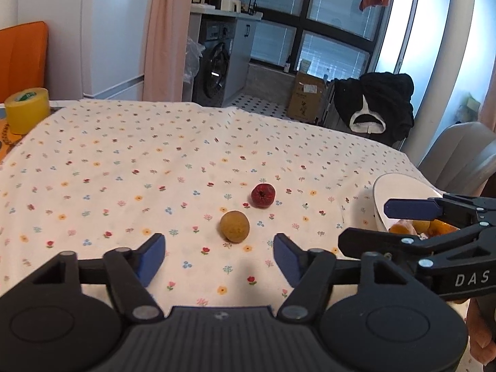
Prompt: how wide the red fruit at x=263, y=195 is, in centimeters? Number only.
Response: 2.5

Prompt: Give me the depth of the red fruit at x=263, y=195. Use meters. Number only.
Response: 0.254

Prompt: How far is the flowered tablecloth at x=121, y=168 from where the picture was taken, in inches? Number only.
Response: 10.6

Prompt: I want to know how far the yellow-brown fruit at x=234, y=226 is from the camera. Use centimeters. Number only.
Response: 21.0

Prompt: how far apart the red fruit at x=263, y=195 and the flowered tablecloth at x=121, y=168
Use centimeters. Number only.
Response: 15.8

